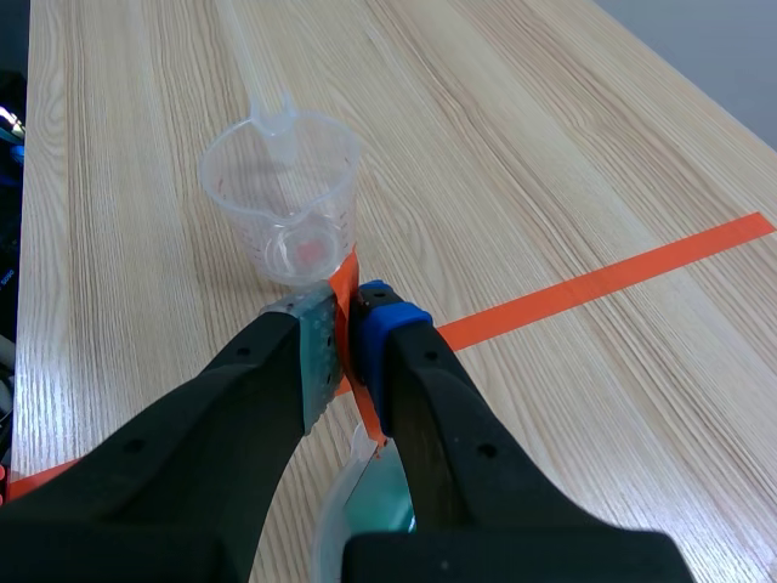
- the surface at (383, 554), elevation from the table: 23 cm
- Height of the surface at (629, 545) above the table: 23 cm
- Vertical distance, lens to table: 28 cm
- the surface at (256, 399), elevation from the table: 20 cm
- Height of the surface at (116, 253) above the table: 0 cm
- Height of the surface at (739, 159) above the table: 0 cm
